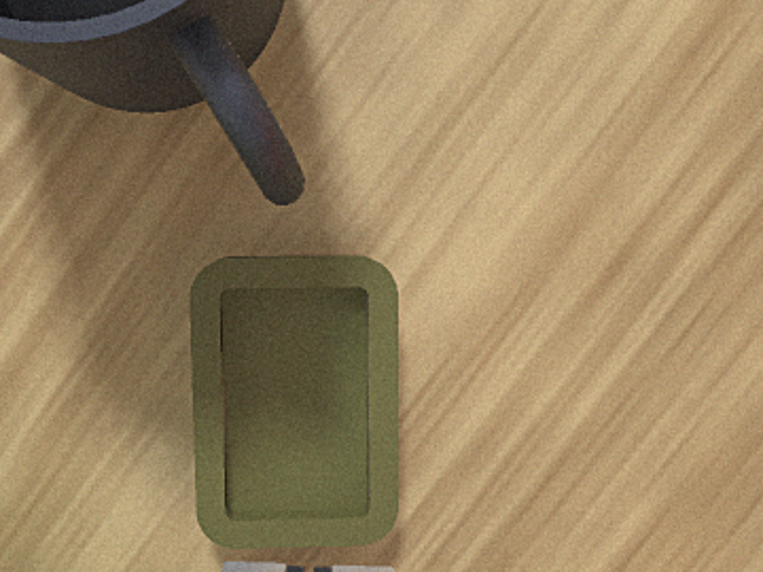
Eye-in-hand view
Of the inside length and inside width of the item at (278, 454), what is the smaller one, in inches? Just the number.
1.6
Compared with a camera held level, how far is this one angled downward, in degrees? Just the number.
82
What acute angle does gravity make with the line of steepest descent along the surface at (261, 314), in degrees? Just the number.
90
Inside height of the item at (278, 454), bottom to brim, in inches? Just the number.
0.3
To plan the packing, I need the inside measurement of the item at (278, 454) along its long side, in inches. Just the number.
2.6
